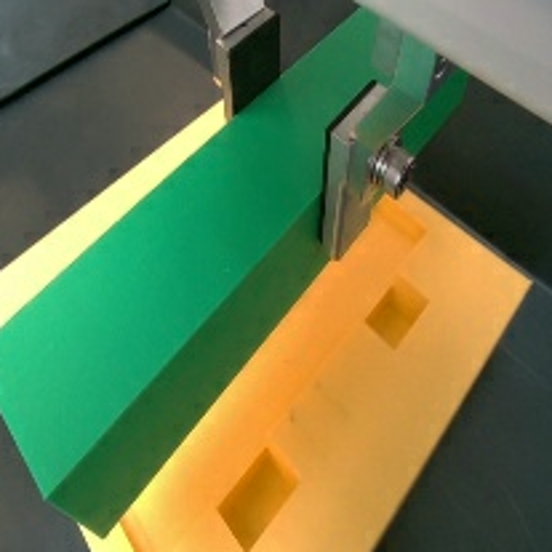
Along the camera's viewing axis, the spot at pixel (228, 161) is 139 millimetres out.
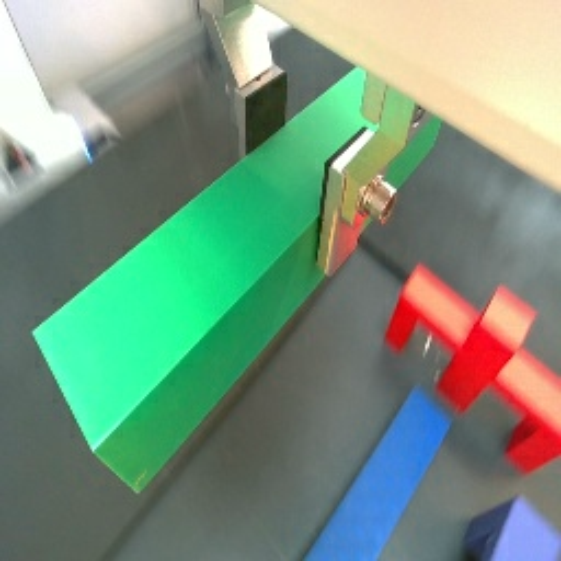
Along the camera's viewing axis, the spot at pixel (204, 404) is 123 millimetres out.
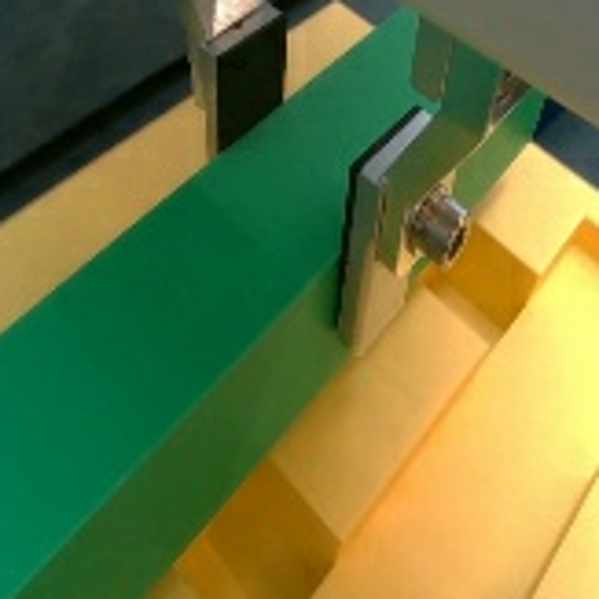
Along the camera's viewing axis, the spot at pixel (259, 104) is 147 millimetres out.
